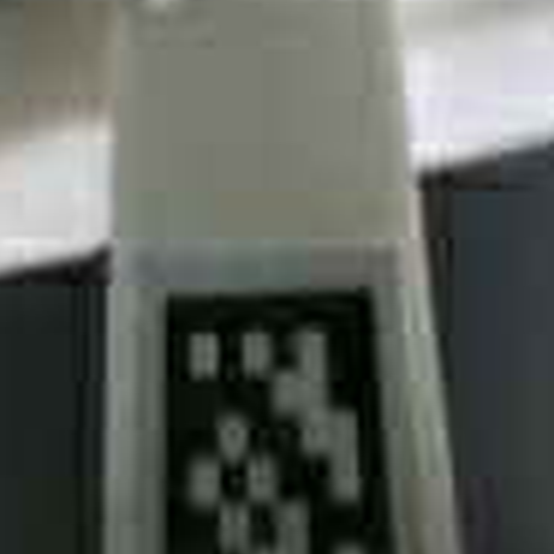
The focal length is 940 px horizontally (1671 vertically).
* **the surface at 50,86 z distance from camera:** 0.202 metres
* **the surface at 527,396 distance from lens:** 0.297 metres
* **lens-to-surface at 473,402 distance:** 0.296 metres
